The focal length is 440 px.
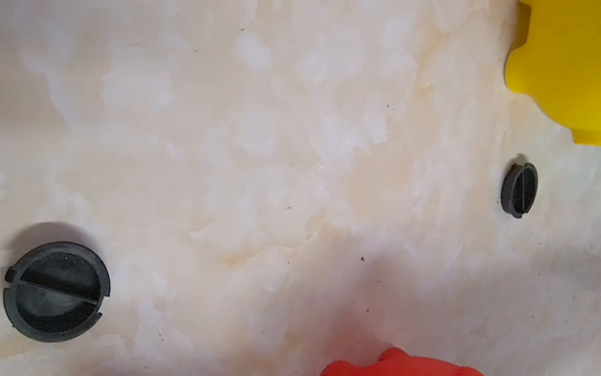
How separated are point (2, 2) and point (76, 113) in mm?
36

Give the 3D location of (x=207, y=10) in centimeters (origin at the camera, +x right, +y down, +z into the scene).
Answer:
(-3.7, -6.4, 18.0)

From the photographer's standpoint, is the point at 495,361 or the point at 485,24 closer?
the point at 485,24

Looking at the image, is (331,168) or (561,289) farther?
(561,289)

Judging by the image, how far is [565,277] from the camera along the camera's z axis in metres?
0.42

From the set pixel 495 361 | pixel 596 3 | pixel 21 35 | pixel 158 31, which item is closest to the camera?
pixel 21 35

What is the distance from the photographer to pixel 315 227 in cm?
22.9

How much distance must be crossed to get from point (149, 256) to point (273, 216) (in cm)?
6.2

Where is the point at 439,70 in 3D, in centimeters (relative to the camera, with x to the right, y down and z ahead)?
(7.7, -6.0, 27.2)

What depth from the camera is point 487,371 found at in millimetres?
366

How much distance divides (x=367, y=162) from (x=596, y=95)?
13.5 cm

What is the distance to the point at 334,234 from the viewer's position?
238 millimetres

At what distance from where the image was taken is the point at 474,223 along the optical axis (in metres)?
0.32

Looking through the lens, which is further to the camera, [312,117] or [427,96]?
[427,96]

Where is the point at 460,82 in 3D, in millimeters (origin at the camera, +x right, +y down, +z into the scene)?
(94, -57, 285)

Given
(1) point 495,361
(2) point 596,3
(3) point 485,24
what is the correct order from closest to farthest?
1. (2) point 596,3
2. (3) point 485,24
3. (1) point 495,361

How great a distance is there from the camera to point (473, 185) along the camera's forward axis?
31.1 centimetres

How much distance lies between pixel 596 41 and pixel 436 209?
0.11 m

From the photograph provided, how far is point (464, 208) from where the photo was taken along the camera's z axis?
1.011ft

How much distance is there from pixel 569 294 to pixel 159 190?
0.42 m

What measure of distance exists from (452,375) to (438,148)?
0.413 feet

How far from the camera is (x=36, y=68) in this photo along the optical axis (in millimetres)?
145

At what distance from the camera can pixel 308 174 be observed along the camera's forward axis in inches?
8.72
